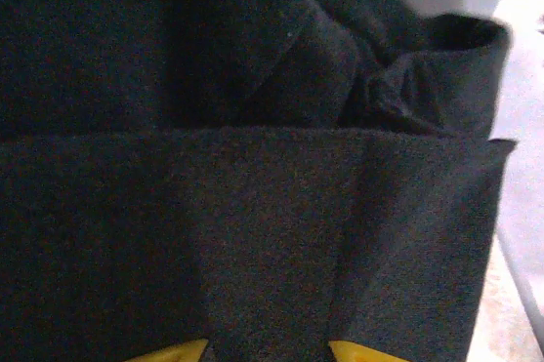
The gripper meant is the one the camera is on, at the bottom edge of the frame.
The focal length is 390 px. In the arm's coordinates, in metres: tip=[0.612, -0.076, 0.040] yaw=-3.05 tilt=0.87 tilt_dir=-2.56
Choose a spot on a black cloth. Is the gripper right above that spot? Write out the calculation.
Black cloth: at (255, 167)
Spot straight below the gripper: (239, 346)
Offset right in the picture ≈ 0.001 m
Offset up in the picture ≈ 0.046 m
Picture right, in the arm's axes = (cos(yaw), sin(yaw)) = (cos(-3.05), sin(-3.05)) = (-0.996, -0.091)
Picture up, in the arm's axes = (-sin(yaw), cos(yaw)) = (0.091, -0.996)
Move = offset right × picture right + offset up × picture up = 0.001 × (-0.996, -0.091) + 0.046 × (0.091, -0.996) = (0.003, -0.046) m
New position = tip + move = (0.612, -0.076) + (0.003, -0.046) = (0.615, -0.122) m
Distance to move = √(0.003² + (-0.046)²) = 0.046 m
Lined up (within 0.02 m)? 0.046 ≥ 0.02, so no
